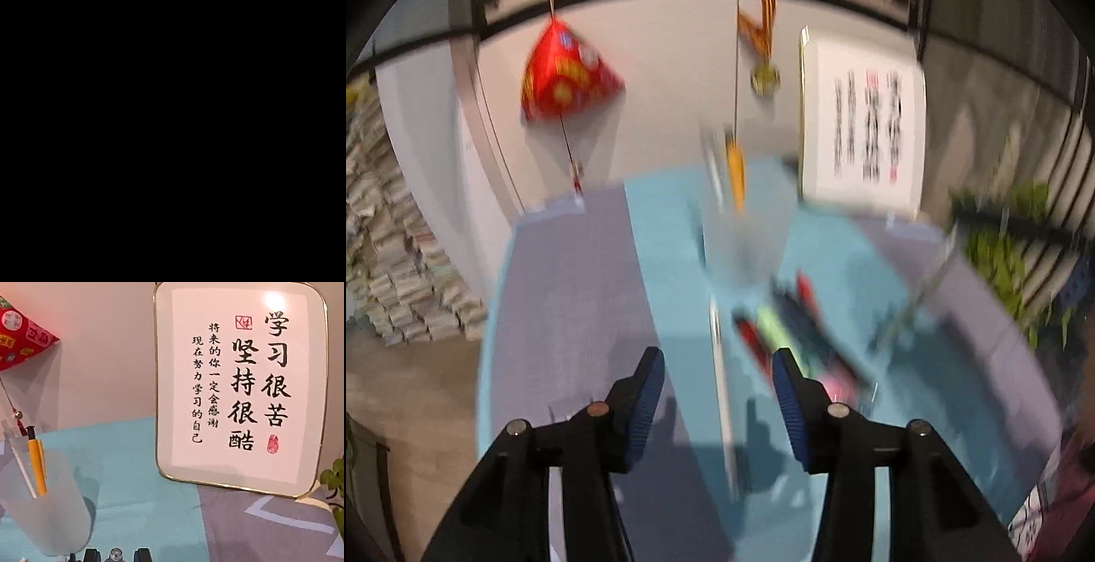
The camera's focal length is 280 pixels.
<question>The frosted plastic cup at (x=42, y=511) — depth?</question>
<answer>0.207 metres.</answer>
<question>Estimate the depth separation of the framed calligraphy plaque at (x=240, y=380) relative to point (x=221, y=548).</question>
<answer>0.044 metres.</answer>
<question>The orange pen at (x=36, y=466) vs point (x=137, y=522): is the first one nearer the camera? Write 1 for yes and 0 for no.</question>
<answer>1</answer>
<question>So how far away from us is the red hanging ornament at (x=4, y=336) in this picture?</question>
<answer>0.440 metres.</answer>
